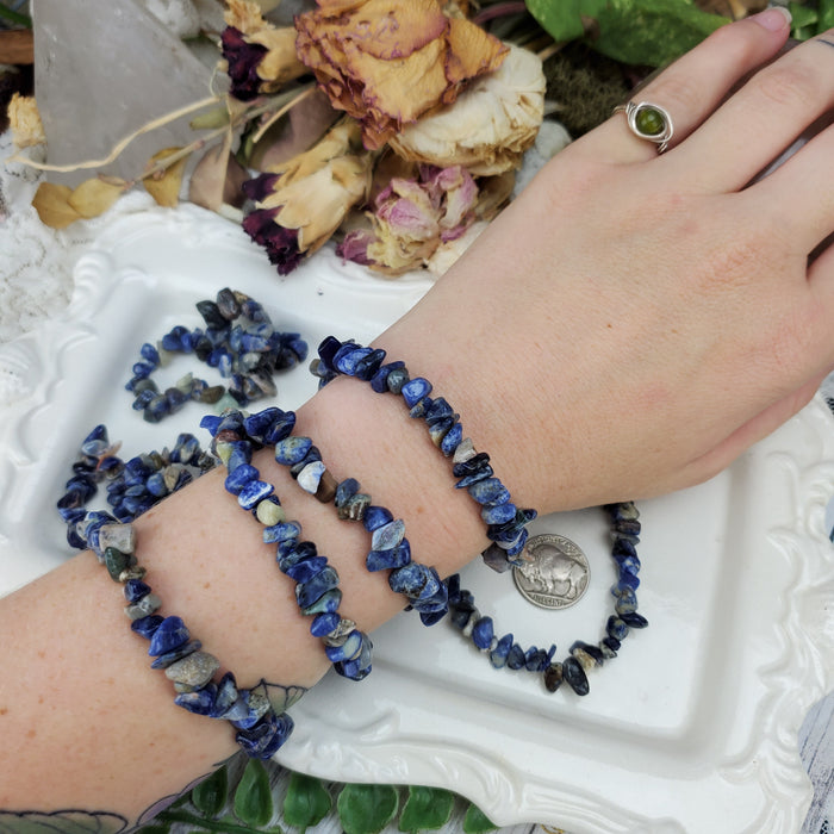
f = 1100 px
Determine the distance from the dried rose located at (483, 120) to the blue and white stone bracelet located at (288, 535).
~5.2 inches
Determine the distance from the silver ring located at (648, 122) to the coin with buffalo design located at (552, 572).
~4.9 inches
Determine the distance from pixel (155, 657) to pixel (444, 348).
~3.9 inches
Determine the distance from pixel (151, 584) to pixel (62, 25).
~7.4 inches
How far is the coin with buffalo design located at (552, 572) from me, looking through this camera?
I'd say 11.5 inches.
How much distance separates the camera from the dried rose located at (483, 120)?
Close to 11.9 inches.
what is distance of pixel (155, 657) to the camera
Approximately 9.4 inches.
